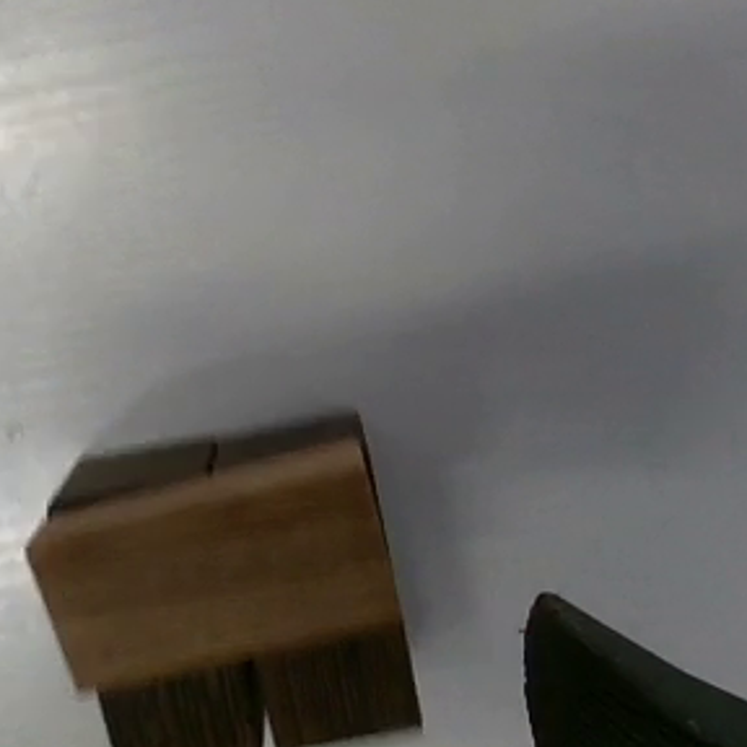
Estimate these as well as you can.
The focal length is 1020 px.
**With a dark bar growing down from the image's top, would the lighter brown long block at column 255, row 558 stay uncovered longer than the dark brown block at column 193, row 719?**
No

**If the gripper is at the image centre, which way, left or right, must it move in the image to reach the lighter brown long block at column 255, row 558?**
Left

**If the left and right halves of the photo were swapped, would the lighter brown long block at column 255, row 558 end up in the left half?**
No

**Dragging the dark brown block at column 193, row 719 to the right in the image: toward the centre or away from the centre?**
Toward the centre

